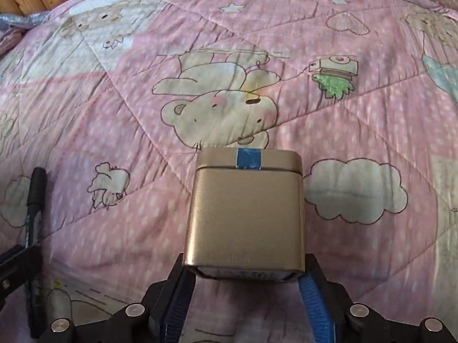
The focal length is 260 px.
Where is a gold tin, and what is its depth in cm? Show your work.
Location: (245, 216)
Edge pixels: (189, 211), (304, 214)
Span in pixels = √((304 - 189)² + (214 - 211)²) = 115 px
Real span ≈ 4.6 cm
Depth = focal length · real span / span in pixels = 260 · 4.6 / 115 = 10.4 cm
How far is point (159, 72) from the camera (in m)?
0.206
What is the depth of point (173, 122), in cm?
17.9
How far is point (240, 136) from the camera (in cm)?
16.8
